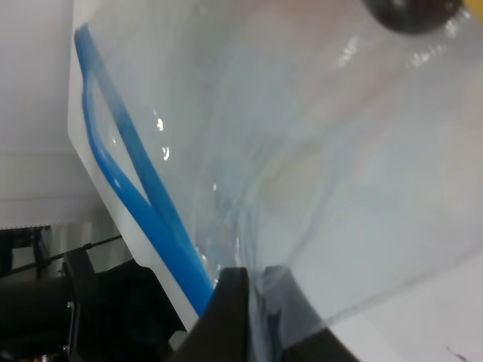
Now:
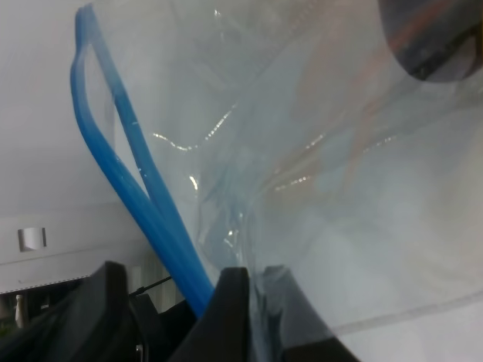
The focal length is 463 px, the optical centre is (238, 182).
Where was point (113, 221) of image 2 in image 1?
[63, 173]
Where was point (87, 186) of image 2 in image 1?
[36, 132]
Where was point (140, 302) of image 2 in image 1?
[78, 258]
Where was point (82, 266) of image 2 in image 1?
[26, 215]
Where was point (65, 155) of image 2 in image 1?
[15, 96]
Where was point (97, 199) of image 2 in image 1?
[46, 147]
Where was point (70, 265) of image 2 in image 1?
[14, 213]
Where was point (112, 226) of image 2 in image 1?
[62, 178]
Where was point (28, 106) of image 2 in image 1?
out of view
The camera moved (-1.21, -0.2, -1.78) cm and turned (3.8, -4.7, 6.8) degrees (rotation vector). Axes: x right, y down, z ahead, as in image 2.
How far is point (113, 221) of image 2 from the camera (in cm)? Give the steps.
Same point in image 1: (63, 173)
Lens distortion: small
Corrected for the turn = (63, 173) rotated by (-3.8, 4.7, -6.8) degrees = (107, 222)
Shift in x = 107 − 113 = -6 px, too small to triangulate
Estimated depth ≈ 174.0 cm
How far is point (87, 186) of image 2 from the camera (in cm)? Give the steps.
Same point in image 1: (36, 132)
Lens distortion: small
Corrected for the turn = (36, 132) rotated by (-3.8, 4.7, -6.8) degrees = (78, 185)
Shift in x = 78 − 87 = -9 px, too small to triangulate
Estimated depth ≈ 103.2 cm
